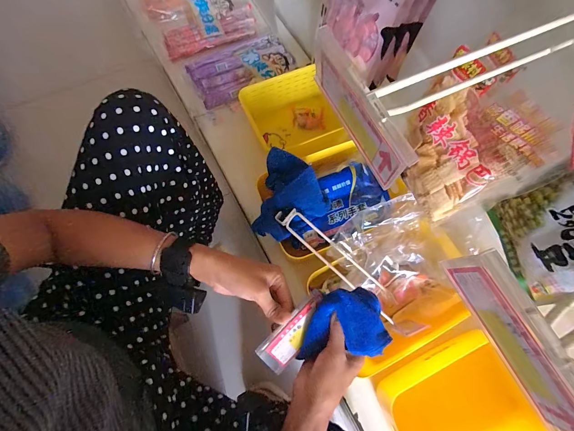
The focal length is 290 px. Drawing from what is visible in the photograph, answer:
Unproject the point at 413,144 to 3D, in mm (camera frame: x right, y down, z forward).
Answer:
(174, -98, 393)

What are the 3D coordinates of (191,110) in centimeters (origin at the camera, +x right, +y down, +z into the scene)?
(-27.0, -29.9, 81.2)

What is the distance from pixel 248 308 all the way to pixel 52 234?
430 millimetres

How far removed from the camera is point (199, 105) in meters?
0.801

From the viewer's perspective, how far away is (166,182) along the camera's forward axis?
1.418ft

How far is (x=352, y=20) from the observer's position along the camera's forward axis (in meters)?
0.481

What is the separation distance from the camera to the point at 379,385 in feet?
1.874

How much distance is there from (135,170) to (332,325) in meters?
0.324

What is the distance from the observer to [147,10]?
0.841m

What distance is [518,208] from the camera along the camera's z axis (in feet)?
1.229

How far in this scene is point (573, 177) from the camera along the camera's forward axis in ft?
1.013

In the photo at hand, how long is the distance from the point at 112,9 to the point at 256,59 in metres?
0.804

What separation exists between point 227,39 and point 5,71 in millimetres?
1115

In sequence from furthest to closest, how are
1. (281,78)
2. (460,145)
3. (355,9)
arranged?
1. (281,78)
2. (355,9)
3. (460,145)

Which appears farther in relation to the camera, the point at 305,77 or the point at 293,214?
the point at 305,77

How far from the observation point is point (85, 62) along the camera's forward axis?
51.58 inches

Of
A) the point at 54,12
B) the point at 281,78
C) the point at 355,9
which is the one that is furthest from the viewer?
the point at 54,12

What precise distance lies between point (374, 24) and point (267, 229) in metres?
0.378

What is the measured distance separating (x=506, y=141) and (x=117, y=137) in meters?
0.456

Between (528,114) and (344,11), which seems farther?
(344,11)

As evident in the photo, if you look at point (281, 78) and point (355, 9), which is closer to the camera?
point (355, 9)

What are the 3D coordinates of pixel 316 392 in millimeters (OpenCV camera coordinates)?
(31, 186, 302)

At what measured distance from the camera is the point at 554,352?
0.407 feet
